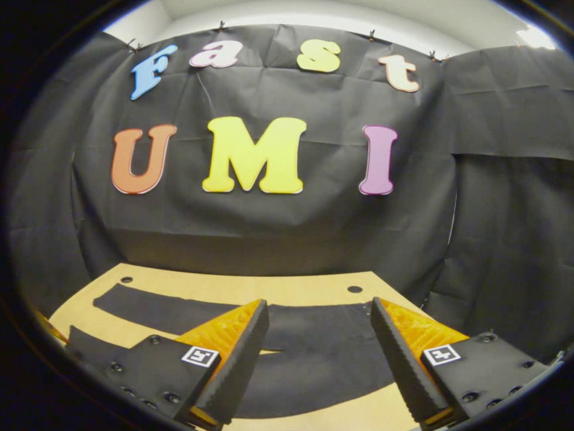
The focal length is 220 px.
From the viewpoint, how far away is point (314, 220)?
0.765m

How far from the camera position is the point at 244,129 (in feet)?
2.249

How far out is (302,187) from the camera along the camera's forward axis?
74.1cm

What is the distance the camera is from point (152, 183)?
0.680 meters

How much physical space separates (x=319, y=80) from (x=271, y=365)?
3.408 ft

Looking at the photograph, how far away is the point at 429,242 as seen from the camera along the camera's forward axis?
0.835m

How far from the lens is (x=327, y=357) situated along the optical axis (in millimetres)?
349

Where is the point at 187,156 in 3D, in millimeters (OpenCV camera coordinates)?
(-370, -236, 684)

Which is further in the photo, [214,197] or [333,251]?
[333,251]

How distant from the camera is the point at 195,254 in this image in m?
0.754

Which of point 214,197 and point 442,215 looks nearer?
point 214,197

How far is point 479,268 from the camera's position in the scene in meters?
0.665

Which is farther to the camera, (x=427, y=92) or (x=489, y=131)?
(x=427, y=92)

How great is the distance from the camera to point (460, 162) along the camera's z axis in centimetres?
73.5

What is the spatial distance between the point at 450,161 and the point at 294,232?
32.86 inches

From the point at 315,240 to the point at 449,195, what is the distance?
698 mm

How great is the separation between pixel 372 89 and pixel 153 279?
4.163 feet

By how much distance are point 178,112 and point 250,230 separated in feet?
1.944

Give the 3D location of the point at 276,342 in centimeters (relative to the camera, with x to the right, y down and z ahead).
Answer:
(-3.7, 32.9, 40.8)

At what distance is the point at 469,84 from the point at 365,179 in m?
0.872

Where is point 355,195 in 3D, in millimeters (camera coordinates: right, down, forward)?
(256, -84, 767)
